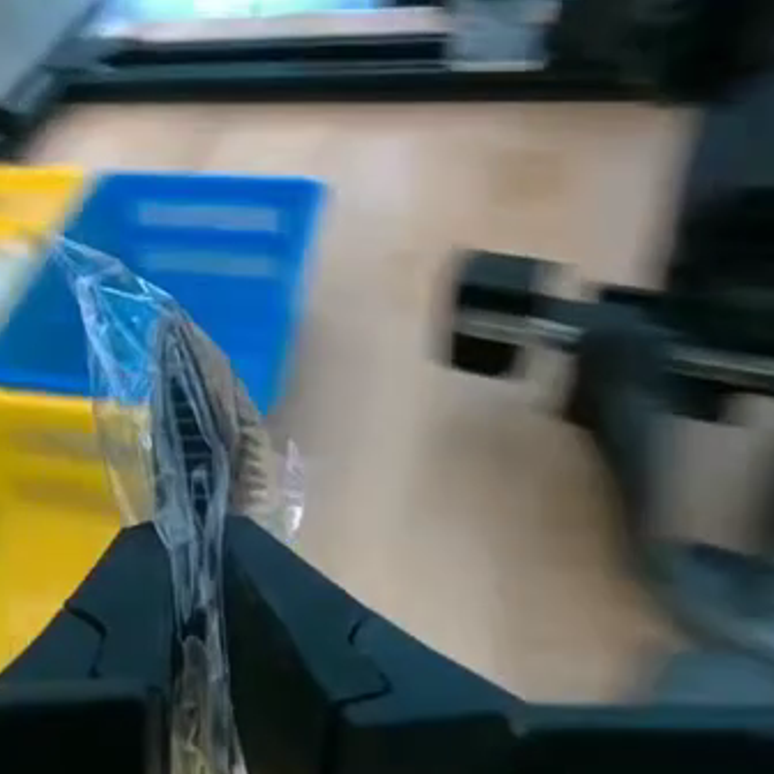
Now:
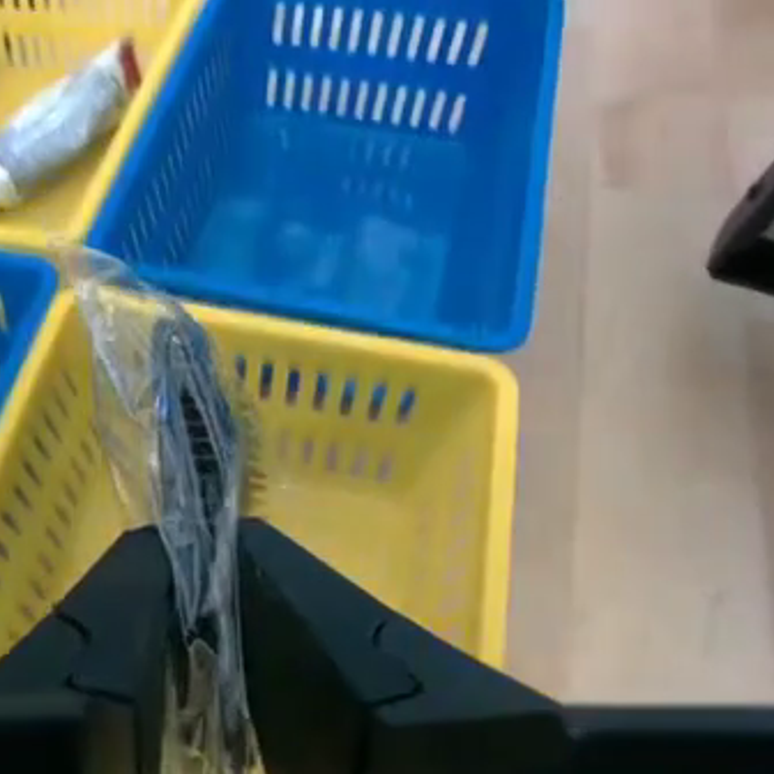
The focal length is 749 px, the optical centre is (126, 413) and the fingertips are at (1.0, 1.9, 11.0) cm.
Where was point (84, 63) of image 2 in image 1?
[7, 249]
